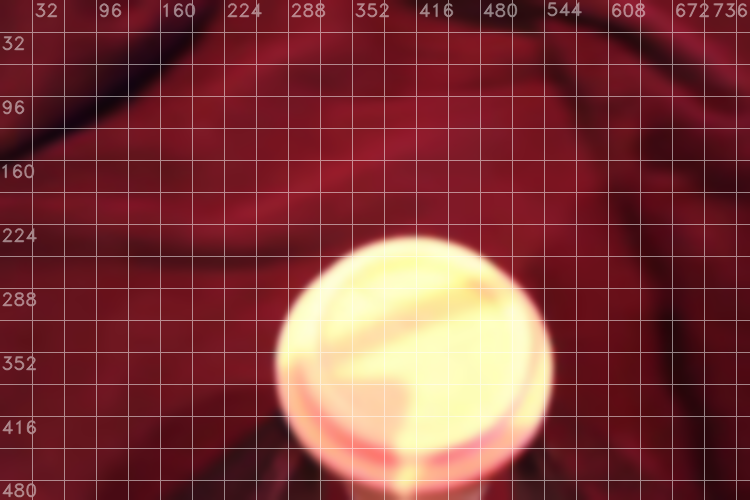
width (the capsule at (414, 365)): 3.5cm
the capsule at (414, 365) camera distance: 10.6cm
